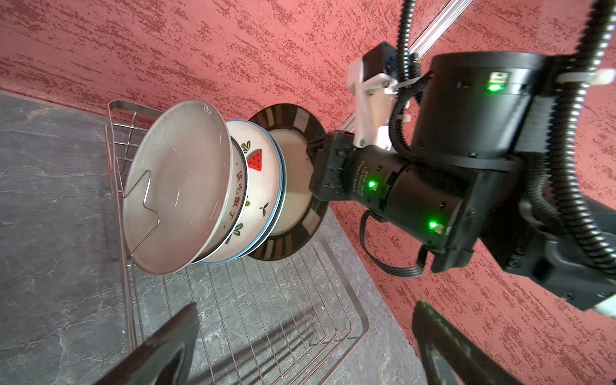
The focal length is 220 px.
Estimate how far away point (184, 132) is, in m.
0.290
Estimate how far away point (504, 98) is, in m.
0.114
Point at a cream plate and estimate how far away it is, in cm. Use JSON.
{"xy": [184, 147], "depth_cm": 28.8}
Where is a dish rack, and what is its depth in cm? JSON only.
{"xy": [281, 312], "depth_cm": 39.5}
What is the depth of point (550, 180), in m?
0.116
